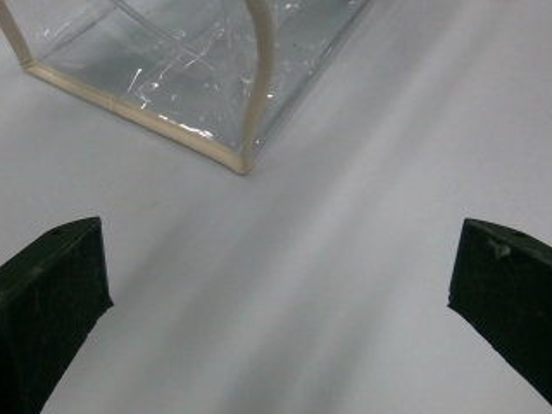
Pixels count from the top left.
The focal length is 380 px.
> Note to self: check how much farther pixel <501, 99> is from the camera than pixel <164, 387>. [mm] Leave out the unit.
103
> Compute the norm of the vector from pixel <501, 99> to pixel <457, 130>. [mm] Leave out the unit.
49
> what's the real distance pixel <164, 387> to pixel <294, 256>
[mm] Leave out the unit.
101
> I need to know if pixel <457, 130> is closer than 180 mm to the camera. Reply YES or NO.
NO
